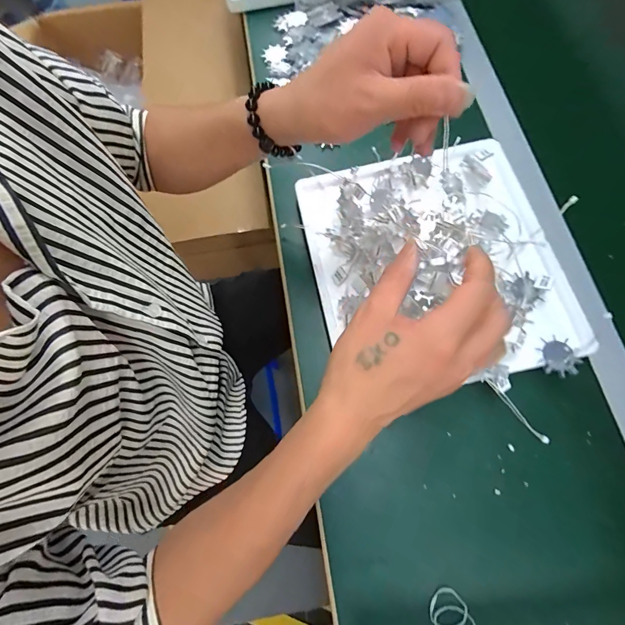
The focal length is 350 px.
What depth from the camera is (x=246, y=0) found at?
55.6 cm

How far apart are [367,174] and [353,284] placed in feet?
0.470

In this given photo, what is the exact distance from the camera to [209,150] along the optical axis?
13.69 inches

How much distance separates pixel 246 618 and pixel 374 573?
0.795 m

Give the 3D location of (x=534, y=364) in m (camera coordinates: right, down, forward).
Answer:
(0.214, 0.050, 0.342)

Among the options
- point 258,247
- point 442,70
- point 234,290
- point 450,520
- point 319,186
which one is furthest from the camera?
point 258,247

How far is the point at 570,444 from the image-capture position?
33.7 cm

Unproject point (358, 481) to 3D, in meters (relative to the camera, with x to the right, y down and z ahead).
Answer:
(0.045, 0.167, 0.351)

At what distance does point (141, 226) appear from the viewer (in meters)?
0.333

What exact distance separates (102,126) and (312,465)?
32.7cm

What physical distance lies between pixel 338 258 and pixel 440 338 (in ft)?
0.711

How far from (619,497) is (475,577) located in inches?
6.06

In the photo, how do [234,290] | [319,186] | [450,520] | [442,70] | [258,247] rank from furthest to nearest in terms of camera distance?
[258,247]
[234,290]
[319,186]
[450,520]
[442,70]

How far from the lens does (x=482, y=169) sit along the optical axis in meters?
0.415

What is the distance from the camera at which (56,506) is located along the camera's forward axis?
0.198 metres

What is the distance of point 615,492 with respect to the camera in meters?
0.325

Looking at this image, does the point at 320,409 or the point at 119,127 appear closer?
the point at 320,409

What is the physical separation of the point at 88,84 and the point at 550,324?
1.550ft

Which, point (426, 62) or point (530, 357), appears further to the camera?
point (530, 357)

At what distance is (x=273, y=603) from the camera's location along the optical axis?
89.2 centimetres

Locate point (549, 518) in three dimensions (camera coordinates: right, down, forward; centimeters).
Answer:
(21.3, 18.5, 31.8)

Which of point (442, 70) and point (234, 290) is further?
point (234, 290)

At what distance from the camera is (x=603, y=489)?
327 millimetres
